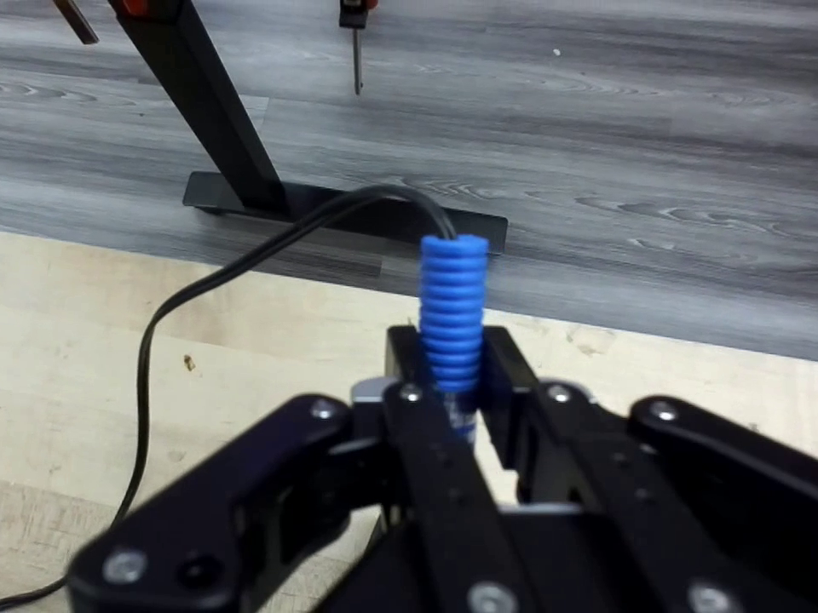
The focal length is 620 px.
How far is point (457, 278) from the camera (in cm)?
15.6
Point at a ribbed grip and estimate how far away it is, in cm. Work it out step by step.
Position in the image: (453, 258)
Edge pixels: (451, 392), (454, 239)
Size in pixels = sqrt((454 - 451)^2 + (392 - 239)^2) = 153 px
True size ≈ 4.0 cm
Depth = focal length * true size / size in pixels = 620 * 4.0 / 153 = 16.2 cm
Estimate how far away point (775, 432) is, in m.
0.292
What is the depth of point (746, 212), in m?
1.245
